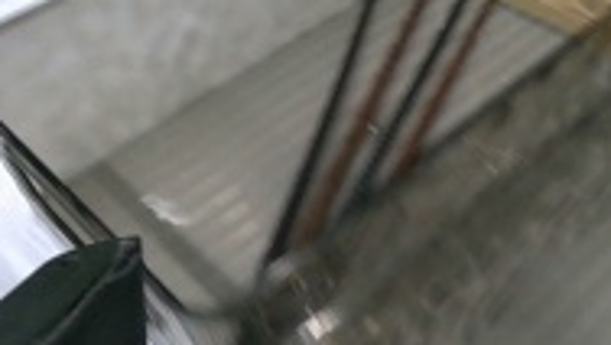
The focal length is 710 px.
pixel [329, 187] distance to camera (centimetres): 29
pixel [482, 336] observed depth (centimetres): 24
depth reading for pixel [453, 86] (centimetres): 33
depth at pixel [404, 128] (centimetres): 31
